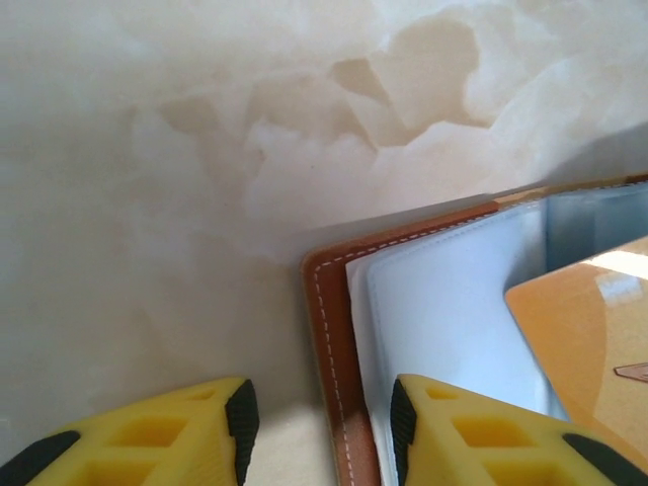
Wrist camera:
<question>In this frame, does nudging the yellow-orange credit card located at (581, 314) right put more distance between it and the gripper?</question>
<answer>yep</answer>
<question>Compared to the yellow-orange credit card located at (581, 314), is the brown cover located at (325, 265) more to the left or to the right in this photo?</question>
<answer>left</answer>
